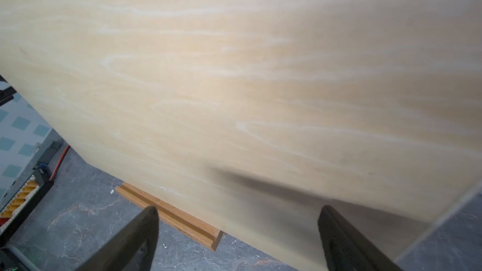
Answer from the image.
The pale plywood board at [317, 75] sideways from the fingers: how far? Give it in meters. right 0.026
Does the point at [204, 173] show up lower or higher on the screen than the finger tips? higher
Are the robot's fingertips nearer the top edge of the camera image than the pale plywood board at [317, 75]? no
